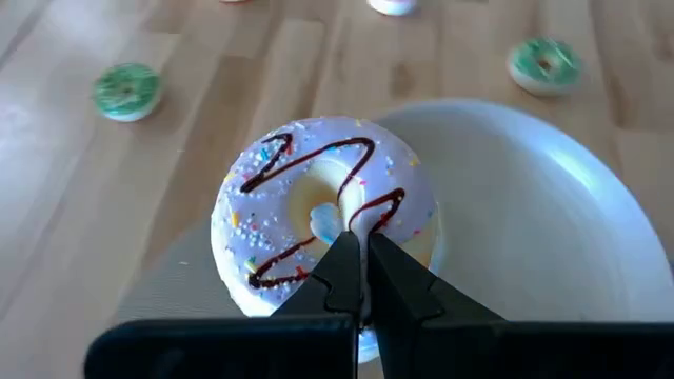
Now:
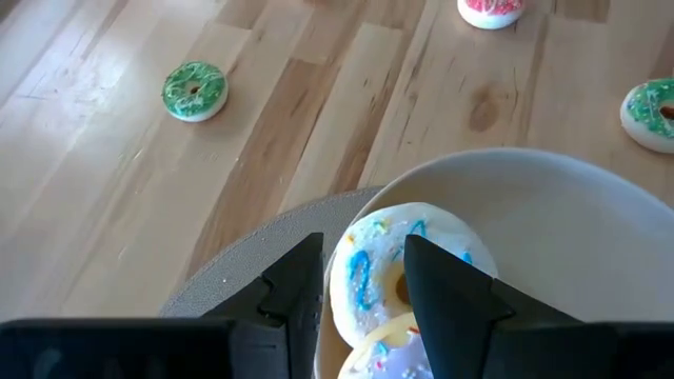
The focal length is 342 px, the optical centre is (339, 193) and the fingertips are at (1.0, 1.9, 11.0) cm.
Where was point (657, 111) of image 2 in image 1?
[535, 62]
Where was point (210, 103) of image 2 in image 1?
[146, 100]
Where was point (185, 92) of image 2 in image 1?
[119, 92]
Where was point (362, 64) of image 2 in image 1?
[291, 54]
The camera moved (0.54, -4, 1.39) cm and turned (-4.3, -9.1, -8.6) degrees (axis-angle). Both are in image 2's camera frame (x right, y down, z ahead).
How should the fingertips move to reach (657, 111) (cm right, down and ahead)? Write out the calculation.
Match in image 1: (535, 62)
Lens distortion: small
Without the rotation = (535, 62) rotated by (4.3, 9.1, 8.6) degrees = (646, 54)
Disparity in y = 54 − 111 = -57 px
Pixels from centre = 54 − 193 = -139 px
Depth = (focal length × move down − pixels from centre × move ahead) ÷ disparity = (342 × (-4) − (-139) × 1.39) ÷ (-57) = (-1368 − (-193.21)) ÷ (-57) = -1174.79 ÷ (-57) = 20.6 cm
Right of the camera ≈ 19.4 cm
Down from the camera ≈ -5.0 cm
Offset = (right, down, depth) − fingertips = (19.4, -5.0, 20.6) − (1.0, 1.9, 11.0) = (18.4, -6.9, 9.6) cm
Would the fingertips close on that exact spot? no
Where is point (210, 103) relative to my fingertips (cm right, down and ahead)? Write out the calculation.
Match in image 1: (146, 100)
Lens distortion: small
Without the rotation = (146, 100) rotated by (4.3, 9.1, 8.6) degrees = (225, 56)
Disparity in y = 56 − 103 = -47 px
Pixels from centre = 56 − 193 = -137 px
Depth = (focal length × move down − pixels from centre × move ahead) ÷ disparity = (342 × (-4) − (-137) × 1.39) ÷ (-47) = (-1368 − (-190.43)) ÷ (-47) = -1177.57 ÷ (-47) = 25.1 cm
Right of the camera = (x − centre x) × depth ÷ focal length = (210 − 339) × 25.1 ÷ 342 = -9.5 cm
Down from the camera = (y − centre y) × depth ÷ focal length = (103 − 193) × 25.1 ÷ 342 = -6.6 cm
Offset = (right, down, depth) − fingertips = (-9.5, -6.6, 25.1) − (1.0, 1.9, 11.0) = (-10.5, -8.5, 14.1) cm
Would the fingertips close on that exact spot? no
